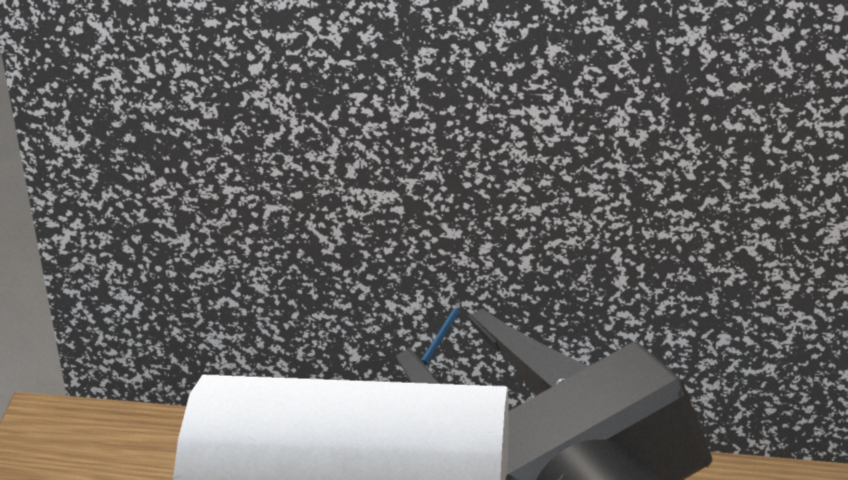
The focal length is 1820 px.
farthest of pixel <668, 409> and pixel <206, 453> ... pixel <668, 409>
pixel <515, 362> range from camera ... 28 inches
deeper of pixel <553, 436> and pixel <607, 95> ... pixel <607, 95>
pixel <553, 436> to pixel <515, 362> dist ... 3 inches
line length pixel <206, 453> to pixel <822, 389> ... 31 inches
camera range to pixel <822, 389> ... 44 inches
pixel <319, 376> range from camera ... 47 inches
